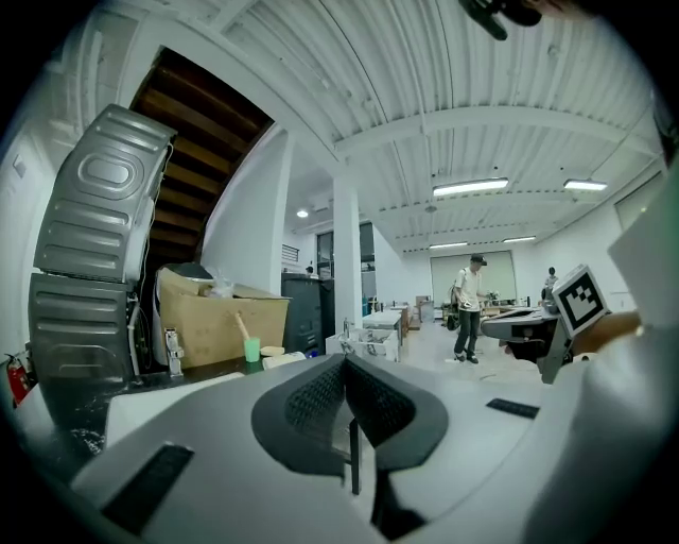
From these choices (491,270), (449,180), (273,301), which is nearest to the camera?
(273,301)

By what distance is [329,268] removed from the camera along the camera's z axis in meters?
4.560

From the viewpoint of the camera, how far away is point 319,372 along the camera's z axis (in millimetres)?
81

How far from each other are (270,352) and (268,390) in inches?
27.98

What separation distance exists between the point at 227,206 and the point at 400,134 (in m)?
2.152

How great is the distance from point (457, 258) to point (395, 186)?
12.181 feet

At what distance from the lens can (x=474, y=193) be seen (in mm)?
2353

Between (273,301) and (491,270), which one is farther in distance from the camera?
(491,270)

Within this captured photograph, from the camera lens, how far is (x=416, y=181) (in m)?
2.267

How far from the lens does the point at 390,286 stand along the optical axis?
16.476ft

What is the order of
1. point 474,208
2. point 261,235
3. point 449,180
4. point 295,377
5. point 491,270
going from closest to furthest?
1. point 295,377
2. point 261,235
3. point 449,180
4. point 474,208
5. point 491,270

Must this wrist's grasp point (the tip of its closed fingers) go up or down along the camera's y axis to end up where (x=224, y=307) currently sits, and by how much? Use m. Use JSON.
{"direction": "down", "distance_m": 0.080}

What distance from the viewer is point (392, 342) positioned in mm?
1084

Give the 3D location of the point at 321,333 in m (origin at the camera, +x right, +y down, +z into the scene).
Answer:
(-0.214, 0.622, 1.631)

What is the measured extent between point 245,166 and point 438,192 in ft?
8.672

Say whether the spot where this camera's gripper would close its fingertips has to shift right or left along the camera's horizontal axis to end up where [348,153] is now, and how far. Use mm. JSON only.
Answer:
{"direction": "right", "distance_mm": 65}

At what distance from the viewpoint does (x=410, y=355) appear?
2668 mm

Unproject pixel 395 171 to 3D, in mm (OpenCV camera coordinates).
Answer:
(799, -1553, 2122)

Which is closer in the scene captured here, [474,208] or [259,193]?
[259,193]

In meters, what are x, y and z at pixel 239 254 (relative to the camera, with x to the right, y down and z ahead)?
(-0.937, -0.180, 1.310)

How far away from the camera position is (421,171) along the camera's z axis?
2042mm

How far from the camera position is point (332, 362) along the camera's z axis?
0.304 feet

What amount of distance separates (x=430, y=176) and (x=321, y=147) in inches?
61.09

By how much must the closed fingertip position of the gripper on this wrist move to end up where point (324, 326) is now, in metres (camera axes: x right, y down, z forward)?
(-0.218, 0.554, 1.689)

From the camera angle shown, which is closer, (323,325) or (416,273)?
(323,325)

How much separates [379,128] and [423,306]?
5056 mm

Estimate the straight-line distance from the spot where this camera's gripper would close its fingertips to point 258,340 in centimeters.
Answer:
64.6
